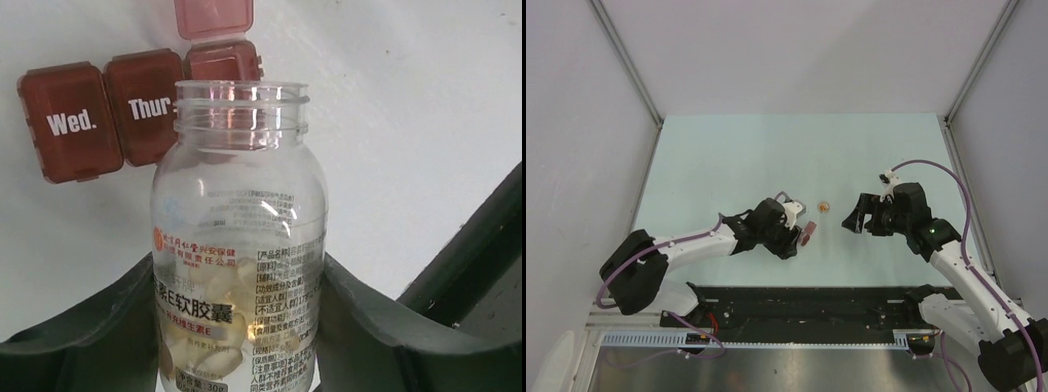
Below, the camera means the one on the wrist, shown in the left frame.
What's the depth of the small round bottle near (239, 259) in this frame?
9.7 cm
What would a ruler say the pills near (211, 352) is, lengthwise?
1.3 cm
In three-dimensional space, how far apart are the pills near (211, 352) and the small round bottle near (239, 259)?
2.7 cm
